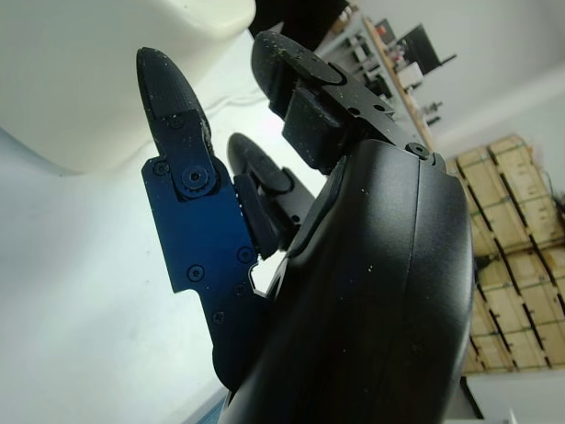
* **camera depth of the spot at 485,393:** 2.96 metres
* **camera depth of the spot at 506,195:** 2.60 metres
* **camera depth of the spot at 471,22:** 2.74 metres
* **camera depth of the spot at 253,343:** 0.07 metres
* **camera depth of the spot at 528,223:** 2.54 metres
* **camera depth of the spot at 491,19:** 2.67 metres
